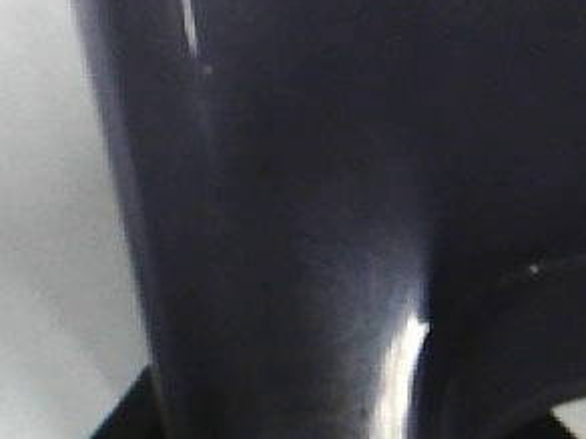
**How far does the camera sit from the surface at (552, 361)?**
12.2 cm

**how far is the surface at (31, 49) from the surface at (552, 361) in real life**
7.4 cm

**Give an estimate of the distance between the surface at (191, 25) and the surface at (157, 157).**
1.6 cm

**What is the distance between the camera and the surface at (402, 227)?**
11.9 cm

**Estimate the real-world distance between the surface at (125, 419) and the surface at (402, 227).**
4.0 cm

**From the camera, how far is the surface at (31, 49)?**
12.2 cm

